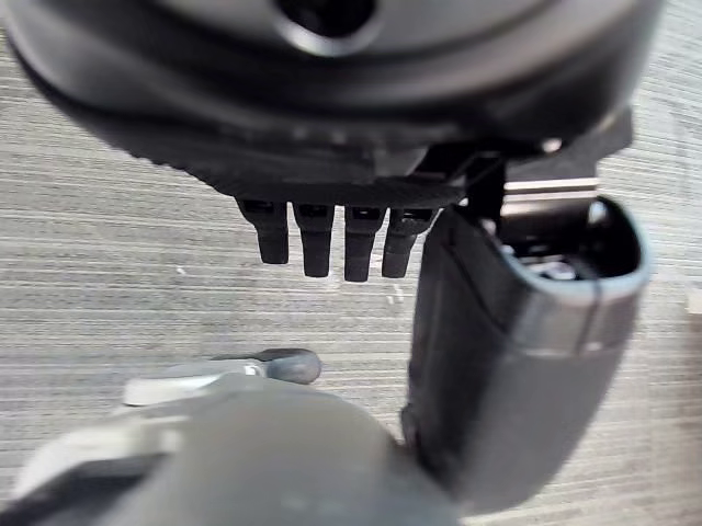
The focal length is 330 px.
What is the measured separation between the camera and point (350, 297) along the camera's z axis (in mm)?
670

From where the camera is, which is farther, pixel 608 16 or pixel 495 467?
pixel 495 467

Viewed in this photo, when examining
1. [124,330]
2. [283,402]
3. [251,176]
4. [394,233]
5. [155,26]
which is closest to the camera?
[155,26]

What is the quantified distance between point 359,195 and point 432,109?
0.123ft

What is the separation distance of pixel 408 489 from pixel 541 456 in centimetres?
3.0

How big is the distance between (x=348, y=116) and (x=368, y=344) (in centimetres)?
63.4

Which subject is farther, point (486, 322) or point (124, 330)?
point (124, 330)

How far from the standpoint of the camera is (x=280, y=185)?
0.266 feet

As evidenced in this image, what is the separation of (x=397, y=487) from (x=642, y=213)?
3.431ft

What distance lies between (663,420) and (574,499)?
0.298 m

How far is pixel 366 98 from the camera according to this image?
0.046 meters

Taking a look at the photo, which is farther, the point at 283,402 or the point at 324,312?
the point at 324,312

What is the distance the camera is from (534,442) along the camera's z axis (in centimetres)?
6.8

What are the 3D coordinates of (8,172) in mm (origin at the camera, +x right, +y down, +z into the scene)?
(-639, -186, 577)

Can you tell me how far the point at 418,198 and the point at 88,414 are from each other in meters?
0.729

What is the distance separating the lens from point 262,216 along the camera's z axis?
118mm

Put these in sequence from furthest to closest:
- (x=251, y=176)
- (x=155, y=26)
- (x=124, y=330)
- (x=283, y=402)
(x=124, y=330) → (x=283, y=402) → (x=251, y=176) → (x=155, y=26)

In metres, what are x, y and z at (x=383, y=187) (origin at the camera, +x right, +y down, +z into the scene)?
(0.003, -0.019, 0.072)

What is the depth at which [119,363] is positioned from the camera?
1.897 ft

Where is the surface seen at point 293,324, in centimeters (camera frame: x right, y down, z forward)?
(-14.3, 9.3, 64.2)

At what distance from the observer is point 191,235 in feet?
2.060

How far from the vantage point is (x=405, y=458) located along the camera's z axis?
0.081m

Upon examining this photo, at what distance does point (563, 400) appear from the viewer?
0.201ft
